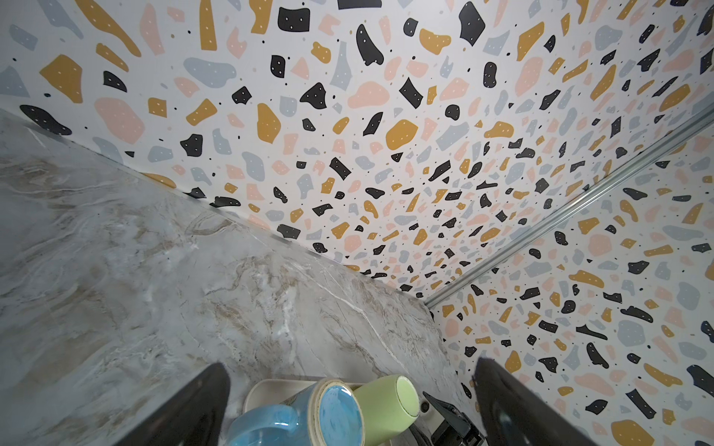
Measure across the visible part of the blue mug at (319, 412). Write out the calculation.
Actual size ≈ 12.6 cm
Endpoints: (247, 412), (361, 412)
Size in pixels = 361 − 247 = 114 px
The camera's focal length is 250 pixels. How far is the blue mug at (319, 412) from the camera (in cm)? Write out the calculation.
Distance = focal length × actual size ÷ size in pixels = 250 × 12.6 ÷ 114 = 27.6 cm
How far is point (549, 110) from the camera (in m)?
0.555
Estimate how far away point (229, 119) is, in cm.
40.9
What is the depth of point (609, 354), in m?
0.657
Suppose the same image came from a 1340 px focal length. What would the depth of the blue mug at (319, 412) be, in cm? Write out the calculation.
Distance = focal length × actual size ÷ size in pixels = 1340 × 12.6 ÷ 114 = 148.1 cm
